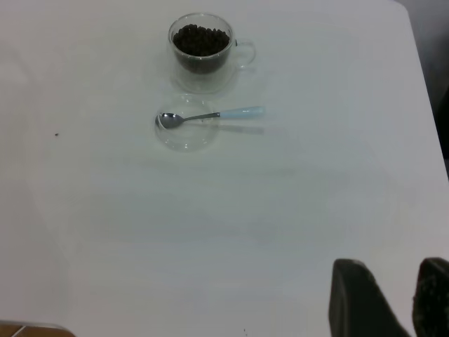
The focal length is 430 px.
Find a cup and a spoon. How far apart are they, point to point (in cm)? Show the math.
Cup: pixel (198, 74), depth ≈ 58.9 cm
Spoon: pixel (170, 121), depth ≈ 58.3 cm
Difference in the image plane ≈ 7.6 cm
Depth difference = 58.9 - 58.3 = 0.6 cm
Distance = √(difference in the image plane² + depth difference²) = √(7.6² + 0.6²) = 7.6 cm
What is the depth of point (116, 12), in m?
0.69
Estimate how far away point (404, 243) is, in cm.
50.3
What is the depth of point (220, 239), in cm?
50.0
